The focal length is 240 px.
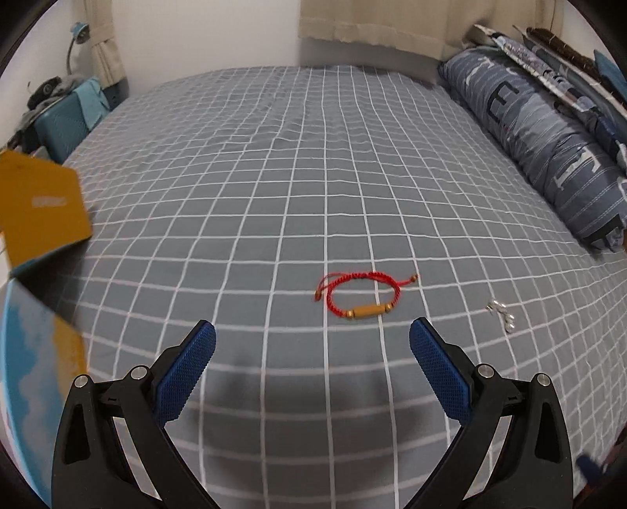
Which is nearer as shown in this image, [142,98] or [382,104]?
[382,104]

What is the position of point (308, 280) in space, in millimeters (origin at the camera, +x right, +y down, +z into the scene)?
(-3, 22, 232)

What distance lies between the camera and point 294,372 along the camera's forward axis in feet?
0.571

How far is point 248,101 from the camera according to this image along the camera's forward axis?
0.581 m

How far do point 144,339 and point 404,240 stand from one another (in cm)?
30.0

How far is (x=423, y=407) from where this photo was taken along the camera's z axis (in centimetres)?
15.3

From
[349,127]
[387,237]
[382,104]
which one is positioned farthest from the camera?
[382,104]

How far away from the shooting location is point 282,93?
0.609m

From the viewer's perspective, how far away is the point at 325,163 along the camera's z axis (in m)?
0.378

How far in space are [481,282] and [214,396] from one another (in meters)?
0.298

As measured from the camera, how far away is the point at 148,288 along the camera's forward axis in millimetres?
214

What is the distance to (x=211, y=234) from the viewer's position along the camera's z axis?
0.877 feet

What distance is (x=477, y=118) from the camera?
1.964 feet

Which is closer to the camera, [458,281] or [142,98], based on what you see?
[458,281]

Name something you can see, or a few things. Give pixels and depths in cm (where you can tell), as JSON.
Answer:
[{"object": "red cord bracelet", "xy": [363, 294]}, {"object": "teal case", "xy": [59, 125]}, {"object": "blue patterned pillow", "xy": [549, 129]}, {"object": "grey checked bed sheet", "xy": [274, 176], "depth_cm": 34.8}]

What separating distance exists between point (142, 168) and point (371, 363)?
0.525 metres

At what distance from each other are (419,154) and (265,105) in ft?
1.389

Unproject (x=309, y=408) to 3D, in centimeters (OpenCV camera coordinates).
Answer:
(-0.2, 11.4, 15.6)
